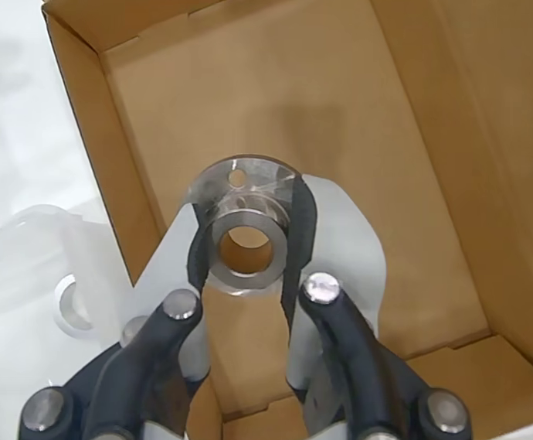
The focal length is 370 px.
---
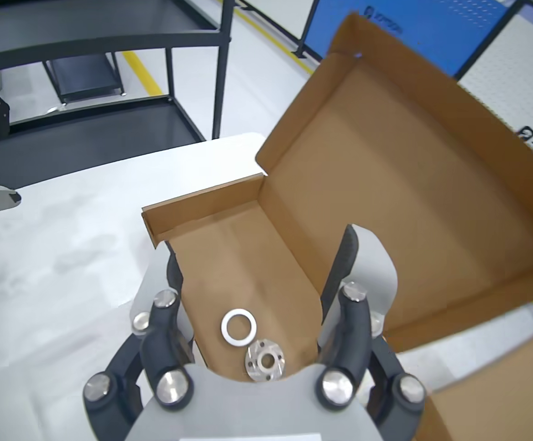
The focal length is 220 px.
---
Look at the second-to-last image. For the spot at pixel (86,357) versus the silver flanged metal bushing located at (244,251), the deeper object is the spot at pixel (86,357).
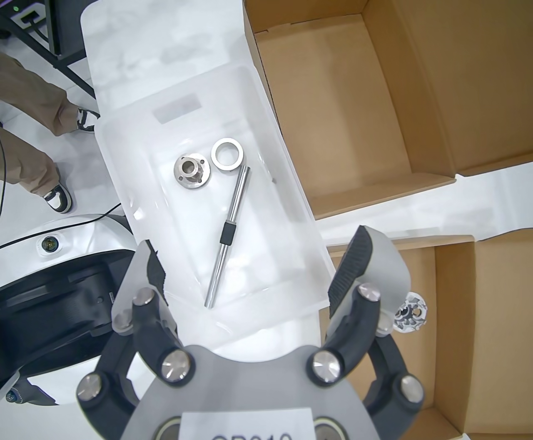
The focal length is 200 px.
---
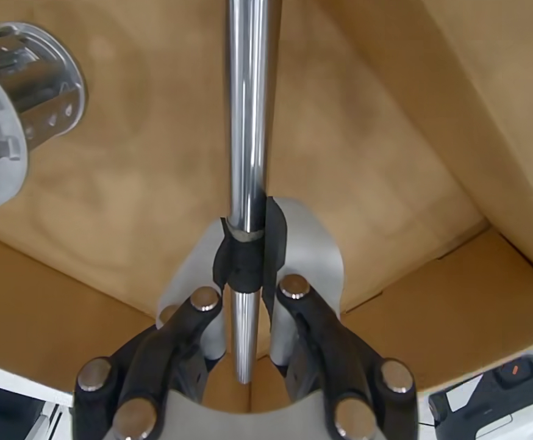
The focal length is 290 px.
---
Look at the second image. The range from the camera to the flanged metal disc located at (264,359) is 28.7 cm.
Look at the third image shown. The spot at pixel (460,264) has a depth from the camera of 28.1 cm.
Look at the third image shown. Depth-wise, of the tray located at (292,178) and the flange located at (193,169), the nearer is the tray.
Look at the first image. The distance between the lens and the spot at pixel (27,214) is 28.0 cm.
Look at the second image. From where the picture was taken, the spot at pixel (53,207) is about 32.3 cm away.
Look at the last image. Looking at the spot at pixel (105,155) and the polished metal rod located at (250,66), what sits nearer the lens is the polished metal rod located at (250,66).
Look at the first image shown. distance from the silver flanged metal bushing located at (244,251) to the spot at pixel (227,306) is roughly 15.2 cm
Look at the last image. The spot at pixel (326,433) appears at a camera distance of 5.8 cm.
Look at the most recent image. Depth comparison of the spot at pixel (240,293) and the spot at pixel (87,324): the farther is the spot at pixel (87,324).
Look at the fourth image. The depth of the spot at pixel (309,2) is 10.4 cm.
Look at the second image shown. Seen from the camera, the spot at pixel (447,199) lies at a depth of 22.5 cm.
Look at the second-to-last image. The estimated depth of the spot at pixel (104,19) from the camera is 30.2 cm.
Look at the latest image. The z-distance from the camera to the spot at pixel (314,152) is 14.2 cm.
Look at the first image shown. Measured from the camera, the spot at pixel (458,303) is 26.7 cm away.
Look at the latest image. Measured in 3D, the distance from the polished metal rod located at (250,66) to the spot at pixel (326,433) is 8.9 cm.
